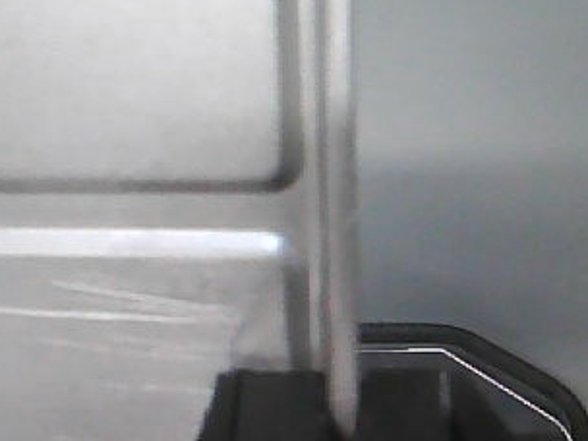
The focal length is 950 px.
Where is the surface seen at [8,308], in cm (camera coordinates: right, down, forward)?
(-4.2, 1.3, 14.3)

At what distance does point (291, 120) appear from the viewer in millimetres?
129

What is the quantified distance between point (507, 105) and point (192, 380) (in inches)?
32.70

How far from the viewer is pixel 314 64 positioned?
0.12 m

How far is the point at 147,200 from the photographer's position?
0.449 ft

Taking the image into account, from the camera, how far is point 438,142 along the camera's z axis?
3.093 ft

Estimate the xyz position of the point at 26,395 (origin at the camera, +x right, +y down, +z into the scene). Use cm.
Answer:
(-4.0, 2.6, 14.7)

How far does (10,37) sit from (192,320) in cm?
4.7

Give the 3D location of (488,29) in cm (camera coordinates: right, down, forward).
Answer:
(19.0, -18.7, 92.2)

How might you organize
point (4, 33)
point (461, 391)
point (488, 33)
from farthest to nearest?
point (488, 33)
point (4, 33)
point (461, 391)

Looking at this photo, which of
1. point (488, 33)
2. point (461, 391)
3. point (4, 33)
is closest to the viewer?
point (461, 391)

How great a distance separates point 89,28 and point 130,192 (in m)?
0.02

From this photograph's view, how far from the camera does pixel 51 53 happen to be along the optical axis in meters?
0.13

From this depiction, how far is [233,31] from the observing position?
0.13 m

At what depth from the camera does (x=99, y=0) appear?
0.427ft

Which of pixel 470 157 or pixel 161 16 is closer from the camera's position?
pixel 161 16

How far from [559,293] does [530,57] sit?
24.0 centimetres

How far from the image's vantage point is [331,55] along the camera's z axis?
4.73 inches

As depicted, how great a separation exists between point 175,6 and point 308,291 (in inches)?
1.67

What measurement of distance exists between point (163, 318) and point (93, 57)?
0.127 feet

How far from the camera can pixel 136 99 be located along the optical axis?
0.13 meters

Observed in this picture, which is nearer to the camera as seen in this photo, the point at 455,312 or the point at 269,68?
the point at 269,68
